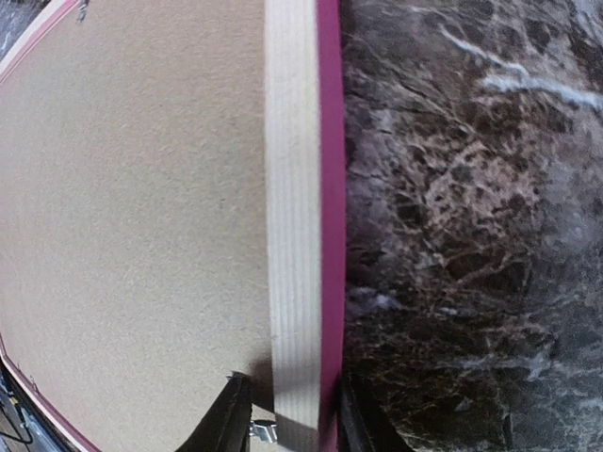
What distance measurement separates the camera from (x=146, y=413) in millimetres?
131

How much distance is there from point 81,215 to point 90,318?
0.053 m

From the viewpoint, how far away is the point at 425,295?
0.270ft

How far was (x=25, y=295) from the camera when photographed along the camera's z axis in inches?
7.23

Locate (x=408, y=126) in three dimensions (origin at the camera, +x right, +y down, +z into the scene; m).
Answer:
(0.030, -0.026, 0.079)

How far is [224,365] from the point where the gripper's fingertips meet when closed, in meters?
0.026

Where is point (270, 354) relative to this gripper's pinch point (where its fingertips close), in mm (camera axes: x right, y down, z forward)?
(-7, -12, 3)

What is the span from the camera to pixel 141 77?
0.104 metres

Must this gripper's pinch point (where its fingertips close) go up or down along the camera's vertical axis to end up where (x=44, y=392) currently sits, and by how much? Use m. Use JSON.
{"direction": "down", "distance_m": 0.101}

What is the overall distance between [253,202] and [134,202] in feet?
0.173

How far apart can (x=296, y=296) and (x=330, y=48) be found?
6.4cm

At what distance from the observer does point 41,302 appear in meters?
0.168

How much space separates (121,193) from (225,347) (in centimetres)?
7.1

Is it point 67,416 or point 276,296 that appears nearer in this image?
point 276,296

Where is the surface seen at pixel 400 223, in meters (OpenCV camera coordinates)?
(0.029, -0.001, 0.083)

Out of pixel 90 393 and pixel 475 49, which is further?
pixel 90 393

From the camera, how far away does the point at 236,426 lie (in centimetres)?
7.5

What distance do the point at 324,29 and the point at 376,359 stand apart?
94mm

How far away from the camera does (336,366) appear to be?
87 millimetres

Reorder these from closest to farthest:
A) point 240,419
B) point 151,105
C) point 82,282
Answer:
point 240,419, point 151,105, point 82,282

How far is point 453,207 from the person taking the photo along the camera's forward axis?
3.01 inches

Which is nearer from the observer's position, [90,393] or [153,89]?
[153,89]

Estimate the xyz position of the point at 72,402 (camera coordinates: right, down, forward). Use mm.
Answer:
(-166, 132, 178)

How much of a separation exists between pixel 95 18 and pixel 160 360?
0.533ft

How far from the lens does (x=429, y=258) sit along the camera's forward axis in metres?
0.081

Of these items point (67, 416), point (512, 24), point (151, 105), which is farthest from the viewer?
point (67, 416)

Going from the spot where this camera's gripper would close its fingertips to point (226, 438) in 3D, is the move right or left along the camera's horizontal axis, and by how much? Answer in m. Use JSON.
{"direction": "left", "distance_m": 0.017}
